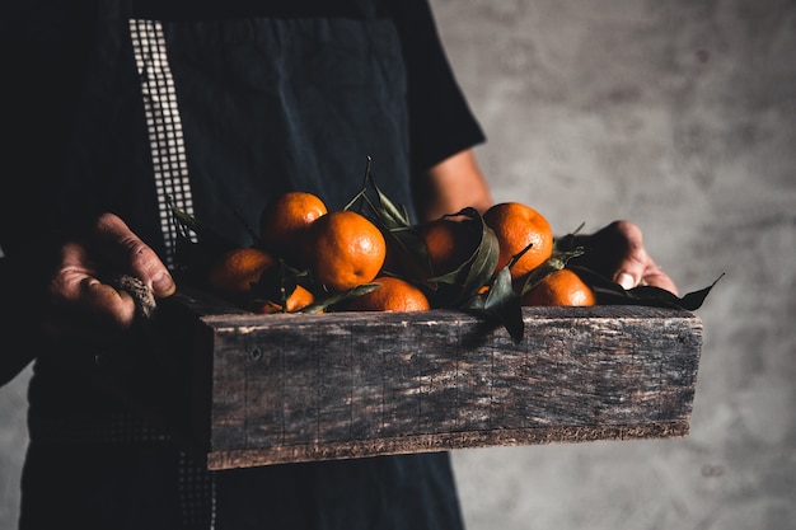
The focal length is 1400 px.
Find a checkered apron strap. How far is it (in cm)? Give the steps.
Position in the image: (163, 127)
Opposite edges: (148, 20), (173, 265)
Span in the image = √((173 - 148)² + (265 - 20)²) = 246 px
Real span ≈ 24.9 cm
Distance = focal length · real span / span in the image = 1400 · 24.9 / 246 = 141.7 cm
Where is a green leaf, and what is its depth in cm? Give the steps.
Position in the image: (642, 292)
Opposite edges: (571, 268), (703, 301)
Span in the image = √((703 - 571)² + (301 - 268)²) = 136 px
Real span ≈ 11.6 cm
Distance = focal length · real span / span in the image = 1400 · 11.6 / 136 = 119.4 cm
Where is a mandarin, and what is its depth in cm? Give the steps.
Position in the image: (391, 298)
Opposite edges: (349, 303), (425, 295)
Span in the image = √((425 - 349)² + (303 - 295)²) = 76 px
Real span ≈ 6.2 cm
Distance = focal length · real span / span in the image = 1400 · 6.2 / 76 = 114.2 cm
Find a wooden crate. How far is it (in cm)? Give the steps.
Position in the image: (427, 379)
Opposite edges: (153, 394), (694, 371)
Span in the image = √((694 - 153)² + (394 - 371)²) = 541 px
Real span ≈ 41.9 cm
Distance = focal length · real span / span in the image = 1400 · 41.9 / 541 = 108.4 cm
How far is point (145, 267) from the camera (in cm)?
110.4
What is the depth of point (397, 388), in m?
1.077
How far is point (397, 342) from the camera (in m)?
1.068
